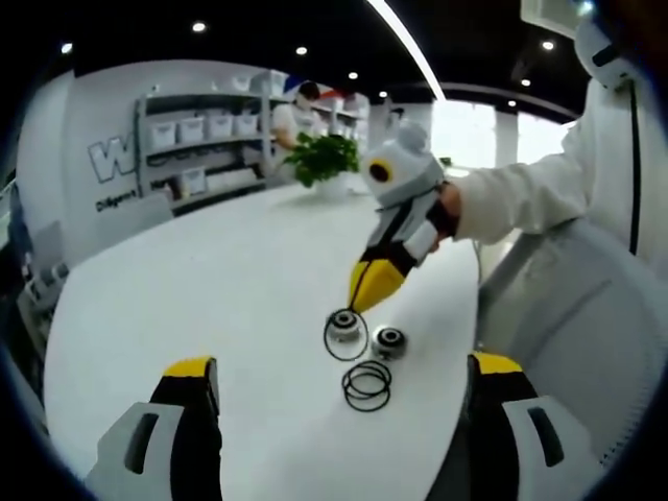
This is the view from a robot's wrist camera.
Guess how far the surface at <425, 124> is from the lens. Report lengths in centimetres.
Maybe 427.9 centimetres.
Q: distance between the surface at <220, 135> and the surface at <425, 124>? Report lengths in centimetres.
They're about 449.4 centimetres apart.
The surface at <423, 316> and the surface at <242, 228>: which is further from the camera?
That would be the surface at <242, 228>.
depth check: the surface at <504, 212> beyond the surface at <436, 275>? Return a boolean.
False
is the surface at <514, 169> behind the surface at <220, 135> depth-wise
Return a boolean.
False
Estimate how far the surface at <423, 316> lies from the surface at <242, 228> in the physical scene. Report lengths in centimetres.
They're about 58.1 centimetres apart.
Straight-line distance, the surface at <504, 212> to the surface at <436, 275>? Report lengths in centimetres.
That's roughly 19.0 centimetres.
